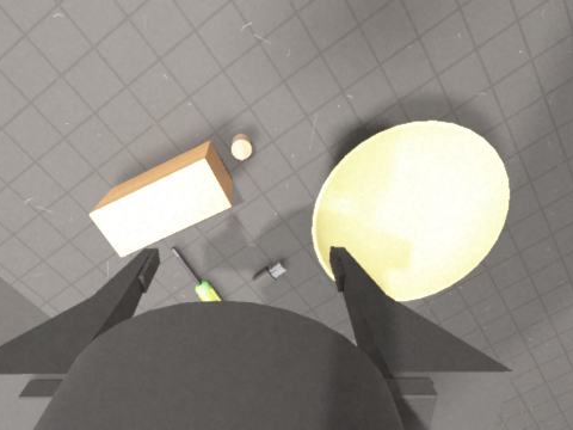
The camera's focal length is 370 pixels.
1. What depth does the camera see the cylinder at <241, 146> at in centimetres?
about 31.9 cm
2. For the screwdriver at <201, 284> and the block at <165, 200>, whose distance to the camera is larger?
the screwdriver
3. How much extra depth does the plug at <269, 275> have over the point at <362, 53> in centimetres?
about 6.8 cm
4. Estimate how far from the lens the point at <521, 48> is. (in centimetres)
about 33.7 cm
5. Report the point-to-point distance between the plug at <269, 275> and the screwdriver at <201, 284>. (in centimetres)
about 7.3 cm
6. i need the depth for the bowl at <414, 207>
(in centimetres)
about 38.6 cm
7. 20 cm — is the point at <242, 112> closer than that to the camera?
no
